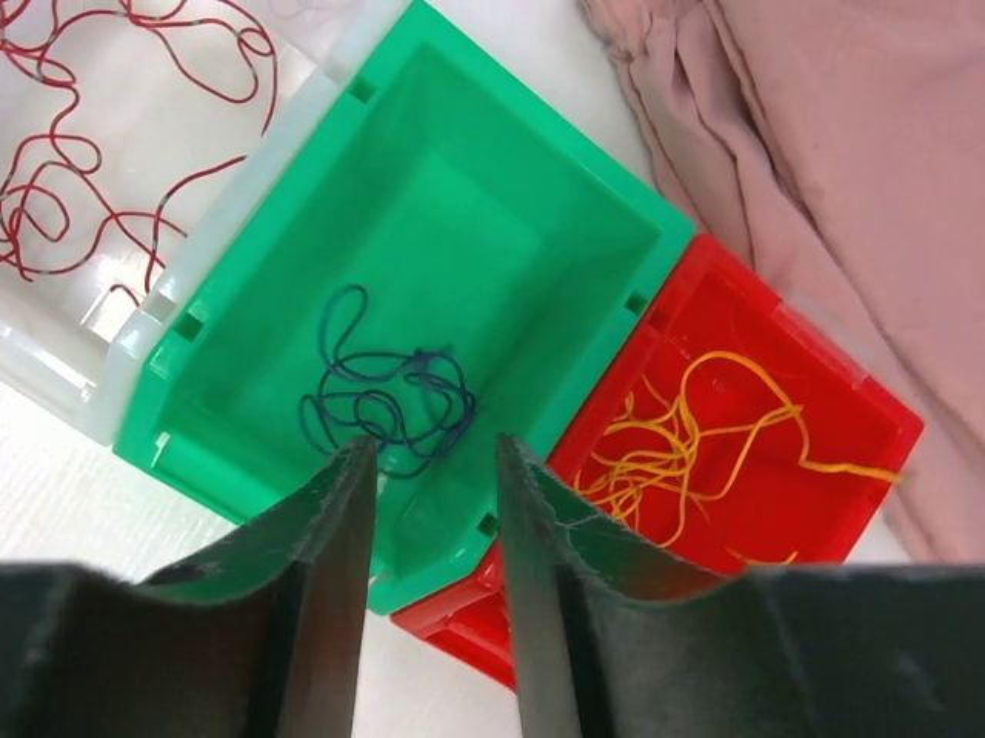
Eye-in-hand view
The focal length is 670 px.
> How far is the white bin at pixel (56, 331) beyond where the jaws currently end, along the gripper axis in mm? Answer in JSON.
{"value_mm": 79}
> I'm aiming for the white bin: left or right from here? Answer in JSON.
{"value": "left"}
